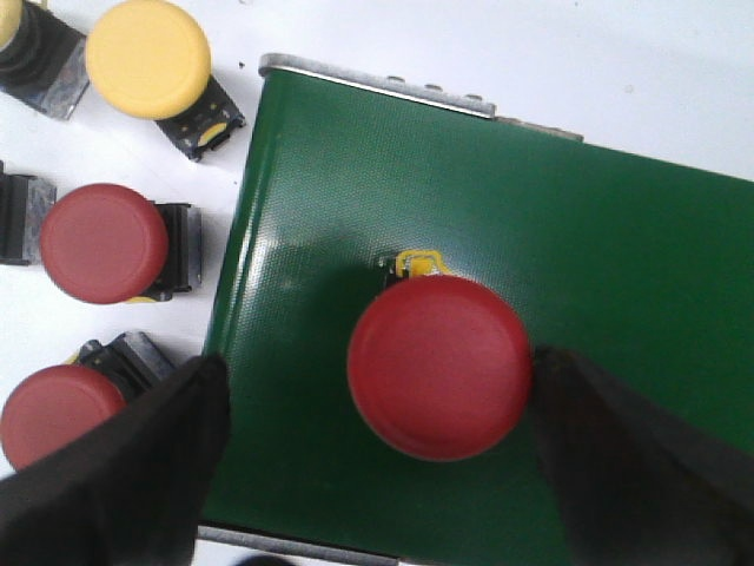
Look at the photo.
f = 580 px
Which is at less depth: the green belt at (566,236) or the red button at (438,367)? The red button is closest.
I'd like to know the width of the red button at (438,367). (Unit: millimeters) roughly 38 millimeters
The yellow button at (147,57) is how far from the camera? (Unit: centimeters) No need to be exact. The camera is 18 centimeters from the yellow button at (147,57).
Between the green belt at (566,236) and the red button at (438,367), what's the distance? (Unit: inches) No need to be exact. 4 inches
